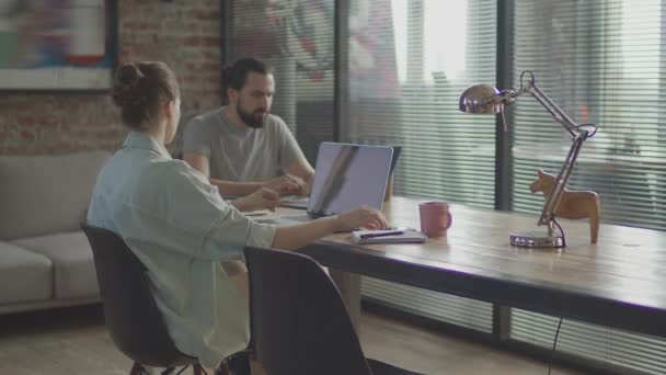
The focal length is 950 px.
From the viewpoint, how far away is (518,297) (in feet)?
7.00

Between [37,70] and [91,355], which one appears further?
[37,70]

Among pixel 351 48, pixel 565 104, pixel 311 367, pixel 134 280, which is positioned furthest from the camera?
pixel 351 48

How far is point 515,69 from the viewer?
4.24 meters

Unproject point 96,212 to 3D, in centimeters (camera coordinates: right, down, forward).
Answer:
(-66, 7, 263)

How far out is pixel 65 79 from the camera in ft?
18.3

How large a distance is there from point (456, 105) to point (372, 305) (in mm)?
1213

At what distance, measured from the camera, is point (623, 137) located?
3824 millimetres

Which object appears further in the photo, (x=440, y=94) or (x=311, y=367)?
(x=440, y=94)

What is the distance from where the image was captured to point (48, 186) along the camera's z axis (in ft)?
17.1

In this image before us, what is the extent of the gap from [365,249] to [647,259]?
2.43 feet

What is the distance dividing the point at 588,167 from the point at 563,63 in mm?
457

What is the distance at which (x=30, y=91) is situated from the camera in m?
5.46

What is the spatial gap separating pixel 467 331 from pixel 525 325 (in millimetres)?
349

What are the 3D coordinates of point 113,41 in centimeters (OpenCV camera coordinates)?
(-134, -89, 575)

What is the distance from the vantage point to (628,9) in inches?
148

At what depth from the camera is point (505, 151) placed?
4.30 meters

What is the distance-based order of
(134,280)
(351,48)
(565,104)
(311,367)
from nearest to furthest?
(311,367)
(134,280)
(565,104)
(351,48)

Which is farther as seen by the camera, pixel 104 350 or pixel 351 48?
pixel 351 48

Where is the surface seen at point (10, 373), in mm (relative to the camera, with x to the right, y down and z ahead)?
(-1353, 778, 3967)

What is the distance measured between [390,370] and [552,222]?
0.65 m

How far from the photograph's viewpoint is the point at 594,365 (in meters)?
3.95

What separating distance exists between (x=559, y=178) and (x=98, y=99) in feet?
12.4
